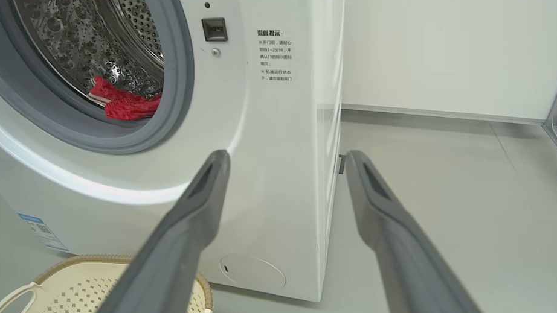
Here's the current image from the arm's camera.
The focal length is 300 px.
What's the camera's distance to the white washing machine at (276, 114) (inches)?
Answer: approximately 10.9 inches
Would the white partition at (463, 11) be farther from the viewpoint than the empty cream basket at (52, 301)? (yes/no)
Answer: yes
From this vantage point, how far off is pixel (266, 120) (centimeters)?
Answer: approximately 28.2 centimeters
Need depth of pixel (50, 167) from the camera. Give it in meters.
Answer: approximately 0.434 meters
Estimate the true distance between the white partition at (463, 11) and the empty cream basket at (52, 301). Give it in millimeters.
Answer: approximately 955 millimeters
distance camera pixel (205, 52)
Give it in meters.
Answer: approximately 0.271 meters
